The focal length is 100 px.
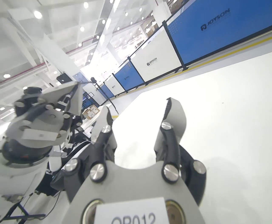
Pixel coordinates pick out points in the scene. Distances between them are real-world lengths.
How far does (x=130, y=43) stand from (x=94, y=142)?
6.25 meters

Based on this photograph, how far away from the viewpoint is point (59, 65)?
10.907 feet

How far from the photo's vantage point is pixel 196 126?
0.25 meters

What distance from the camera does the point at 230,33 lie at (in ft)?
4.99

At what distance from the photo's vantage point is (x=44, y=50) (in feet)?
10.07

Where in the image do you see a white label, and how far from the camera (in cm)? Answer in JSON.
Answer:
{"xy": [132, 210], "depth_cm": 4.3}

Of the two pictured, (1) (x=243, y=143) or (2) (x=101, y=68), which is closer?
(1) (x=243, y=143)

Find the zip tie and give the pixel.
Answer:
(105,96)

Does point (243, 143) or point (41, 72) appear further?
point (41, 72)

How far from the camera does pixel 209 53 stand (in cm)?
182.4

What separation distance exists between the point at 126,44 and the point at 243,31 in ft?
16.44

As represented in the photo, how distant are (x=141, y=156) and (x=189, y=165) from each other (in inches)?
9.57

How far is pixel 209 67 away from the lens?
5.466 feet

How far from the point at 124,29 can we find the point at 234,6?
4.93 metres

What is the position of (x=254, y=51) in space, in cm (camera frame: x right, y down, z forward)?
(153.2, -74.1, 129.3)

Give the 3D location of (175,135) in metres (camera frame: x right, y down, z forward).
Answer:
(0.027, 0.025, 0.077)

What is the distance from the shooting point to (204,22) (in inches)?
63.18

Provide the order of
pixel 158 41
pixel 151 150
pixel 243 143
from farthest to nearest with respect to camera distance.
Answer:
pixel 158 41
pixel 151 150
pixel 243 143

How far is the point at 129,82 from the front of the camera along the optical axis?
3663 millimetres
